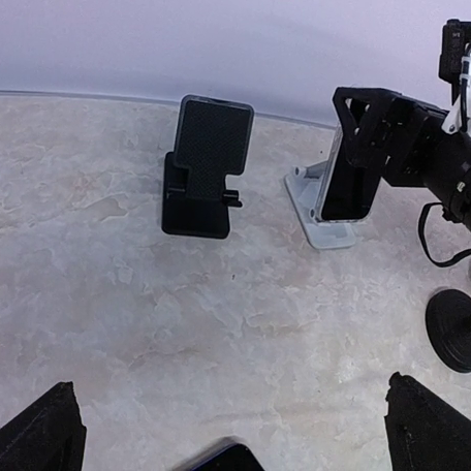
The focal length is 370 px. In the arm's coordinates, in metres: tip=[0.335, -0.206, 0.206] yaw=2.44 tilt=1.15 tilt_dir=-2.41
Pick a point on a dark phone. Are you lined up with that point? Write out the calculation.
Dark phone: at (236, 458)
Going straight down, the gripper lands at: (159, 446)
Error right in the image ~ 0.058 m
Error up in the image ~ -0.008 m
Image right, in the arm's axes = (cos(yaw), sin(yaw)) = (cos(2.44), sin(2.44)) = (-0.764, 0.645)
Image up, in the arm's axes = (-sin(yaw), cos(yaw)) = (-0.645, -0.764)
Move = error right * image right + error up * image up = 0.058 * (-0.764, 0.645) + (-0.008) * (-0.645, -0.764) = (-0.039, 0.044) m
Target = tip + move = (0.335, -0.206) + (-0.039, 0.044) = (0.296, -0.162) m
Distance to move = sqrt((-0.039)**2 + 0.044**2) = 0.059 m
Lined up (within 0.02 m)? 0.059 >= 0.02, so no
